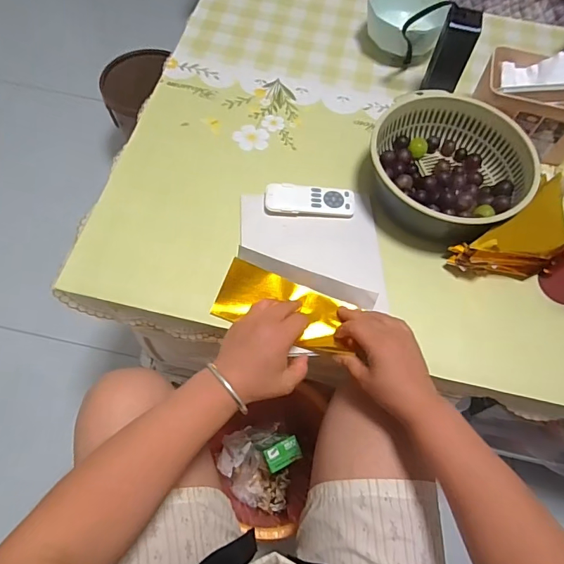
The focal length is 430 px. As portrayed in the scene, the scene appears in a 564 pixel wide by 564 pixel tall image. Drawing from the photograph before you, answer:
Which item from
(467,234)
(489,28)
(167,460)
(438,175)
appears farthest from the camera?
(489,28)

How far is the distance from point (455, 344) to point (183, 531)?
42.2cm

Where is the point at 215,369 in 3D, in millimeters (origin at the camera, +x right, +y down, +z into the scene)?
(-71, 94, 447)

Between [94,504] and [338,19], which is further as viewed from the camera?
[338,19]

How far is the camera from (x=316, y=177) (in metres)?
0.67

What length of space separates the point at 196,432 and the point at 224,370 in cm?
7.1

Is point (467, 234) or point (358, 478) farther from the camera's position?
point (467, 234)

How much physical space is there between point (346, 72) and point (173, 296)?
497mm

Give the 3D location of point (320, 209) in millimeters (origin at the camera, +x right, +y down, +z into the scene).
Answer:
(54, -101, 614)

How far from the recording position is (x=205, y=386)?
42.2 cm

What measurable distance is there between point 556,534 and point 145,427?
36.7 cm

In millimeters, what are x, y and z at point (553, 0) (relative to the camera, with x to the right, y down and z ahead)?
(728, -749, 1202)

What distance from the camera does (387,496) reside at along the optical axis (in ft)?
1.50

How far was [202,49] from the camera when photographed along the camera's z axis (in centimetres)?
79.3

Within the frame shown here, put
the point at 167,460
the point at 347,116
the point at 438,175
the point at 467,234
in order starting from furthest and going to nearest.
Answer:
the point at 347,116 > the point at 438,175 > the point at 467,234 > the point at 167,460

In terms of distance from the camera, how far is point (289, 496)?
29.36 inches

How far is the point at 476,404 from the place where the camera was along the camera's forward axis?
77.2 centimetres

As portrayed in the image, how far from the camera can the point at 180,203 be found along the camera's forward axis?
64.2 cm

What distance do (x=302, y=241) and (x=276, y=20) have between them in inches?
19.75

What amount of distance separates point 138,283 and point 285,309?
0.23 metres

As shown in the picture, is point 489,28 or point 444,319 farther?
point 489,28

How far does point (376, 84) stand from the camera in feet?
2.47

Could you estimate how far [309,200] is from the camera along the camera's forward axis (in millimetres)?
616
